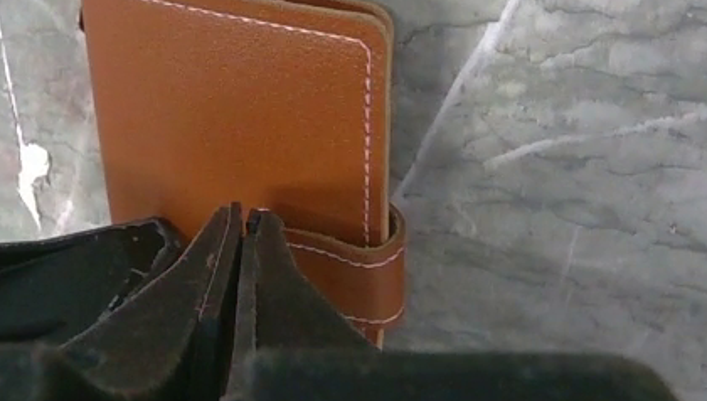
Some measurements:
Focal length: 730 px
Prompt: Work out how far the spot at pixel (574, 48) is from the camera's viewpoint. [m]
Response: 0.125 meters.

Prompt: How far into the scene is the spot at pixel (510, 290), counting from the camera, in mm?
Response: 156 millimeters.

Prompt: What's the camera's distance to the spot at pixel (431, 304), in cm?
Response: 16.8 centimeters.

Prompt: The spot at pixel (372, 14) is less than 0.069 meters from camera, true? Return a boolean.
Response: False

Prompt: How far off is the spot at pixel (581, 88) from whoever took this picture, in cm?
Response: 12.8 centimeters.

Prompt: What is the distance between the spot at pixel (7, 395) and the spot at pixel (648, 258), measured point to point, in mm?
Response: 127 millimeters.

